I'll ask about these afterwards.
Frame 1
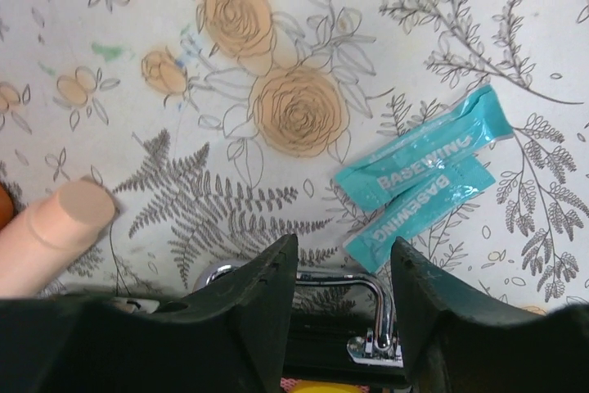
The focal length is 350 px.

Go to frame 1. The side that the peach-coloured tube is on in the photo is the left.
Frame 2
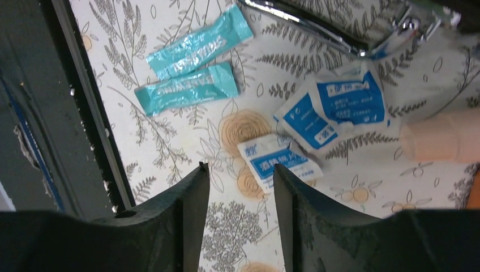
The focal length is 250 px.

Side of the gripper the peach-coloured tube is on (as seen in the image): right
